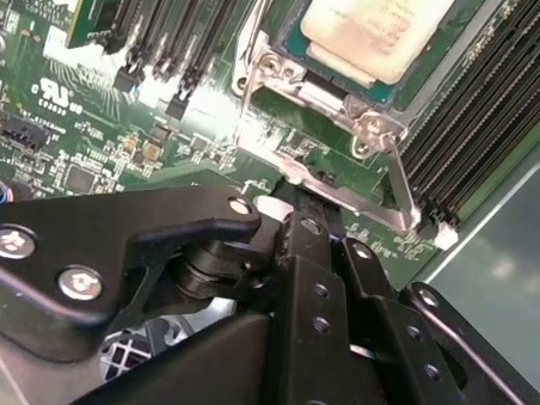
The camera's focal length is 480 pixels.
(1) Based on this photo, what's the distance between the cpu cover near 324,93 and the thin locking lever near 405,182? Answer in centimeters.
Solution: 4.9 cm
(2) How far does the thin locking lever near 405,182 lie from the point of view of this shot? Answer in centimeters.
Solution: 19.5 cm
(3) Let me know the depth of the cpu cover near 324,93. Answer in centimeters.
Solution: 18.4 cm
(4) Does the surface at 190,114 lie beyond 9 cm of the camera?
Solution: yep
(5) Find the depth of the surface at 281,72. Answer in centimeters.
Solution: 17.9 cm
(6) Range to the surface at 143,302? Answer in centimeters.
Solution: 9.7 cm
